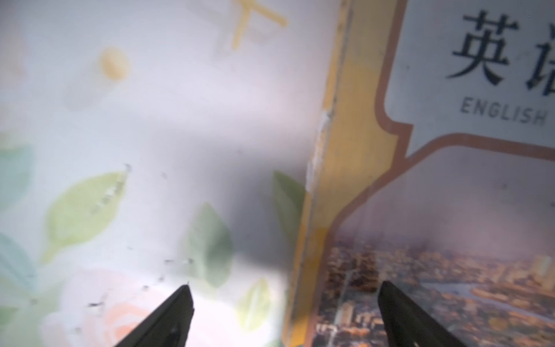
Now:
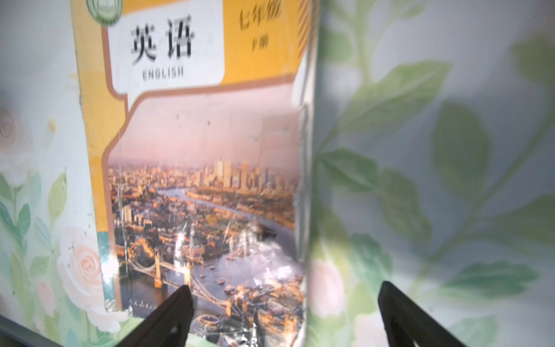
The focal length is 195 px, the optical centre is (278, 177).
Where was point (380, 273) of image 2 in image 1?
out of view
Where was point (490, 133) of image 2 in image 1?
out of view
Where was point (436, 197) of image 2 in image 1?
out of view
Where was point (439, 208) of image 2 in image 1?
out of view
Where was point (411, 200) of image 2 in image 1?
out of view
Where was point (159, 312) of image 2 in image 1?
on the gripper
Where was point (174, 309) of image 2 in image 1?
on the gripper
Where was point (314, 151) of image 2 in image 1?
out of view
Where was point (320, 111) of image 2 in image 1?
out of view
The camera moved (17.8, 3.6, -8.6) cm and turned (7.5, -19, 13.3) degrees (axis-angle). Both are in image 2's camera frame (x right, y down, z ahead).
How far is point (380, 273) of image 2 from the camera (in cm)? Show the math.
Match in image 1: out of view, so can't triangulate
Depth by eye ≈ 12.5 cm
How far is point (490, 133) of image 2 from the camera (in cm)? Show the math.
Match in image 1: out of view, so can't triangulate
Depth by eye ≈ 10.2 cm
